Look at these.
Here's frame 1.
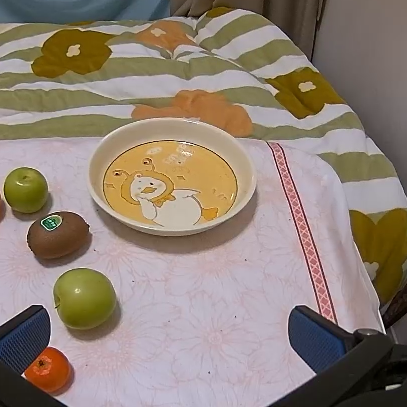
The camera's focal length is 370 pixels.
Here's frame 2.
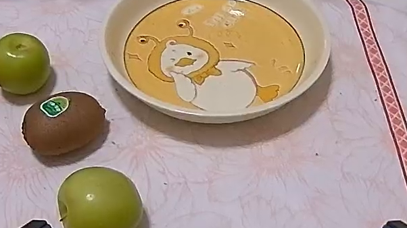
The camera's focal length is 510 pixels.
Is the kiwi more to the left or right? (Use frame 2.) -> Left
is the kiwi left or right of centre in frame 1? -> Left
